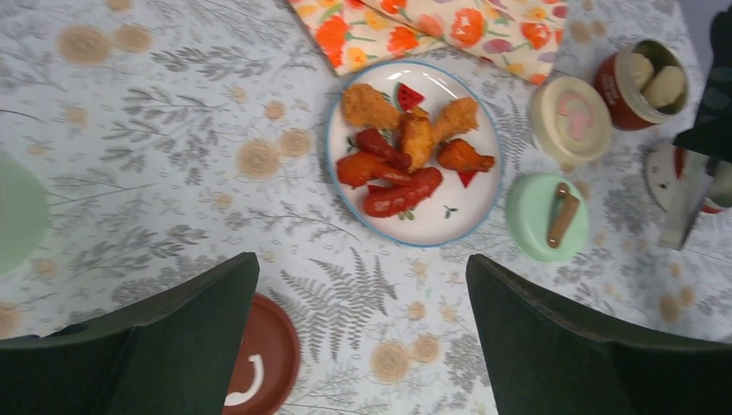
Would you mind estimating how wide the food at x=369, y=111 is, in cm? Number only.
3.8
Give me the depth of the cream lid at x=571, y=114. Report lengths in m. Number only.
0.475
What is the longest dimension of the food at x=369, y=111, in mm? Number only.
54
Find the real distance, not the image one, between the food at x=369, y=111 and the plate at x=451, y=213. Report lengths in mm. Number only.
140
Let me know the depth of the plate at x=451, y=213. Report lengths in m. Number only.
0.407
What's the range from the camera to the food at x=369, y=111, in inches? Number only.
14.5
